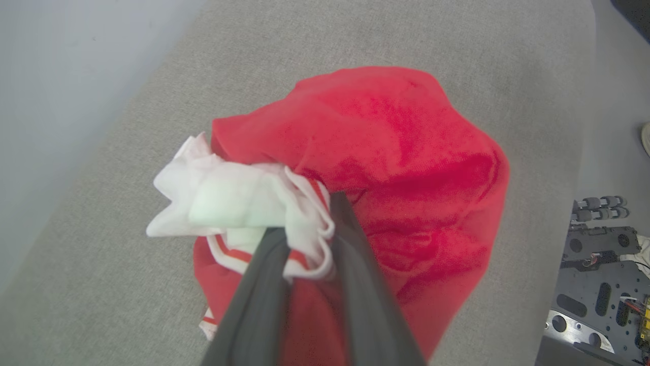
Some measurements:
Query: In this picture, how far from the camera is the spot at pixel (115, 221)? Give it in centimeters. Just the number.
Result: 24.4
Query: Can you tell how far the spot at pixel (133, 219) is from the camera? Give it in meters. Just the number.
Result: 0.243
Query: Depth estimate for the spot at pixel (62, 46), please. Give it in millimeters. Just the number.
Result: 325
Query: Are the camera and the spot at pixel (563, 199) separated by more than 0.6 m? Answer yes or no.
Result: no
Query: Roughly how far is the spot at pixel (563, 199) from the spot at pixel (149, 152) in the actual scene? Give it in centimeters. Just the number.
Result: 45.5
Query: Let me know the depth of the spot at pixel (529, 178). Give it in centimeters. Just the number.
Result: 25.9
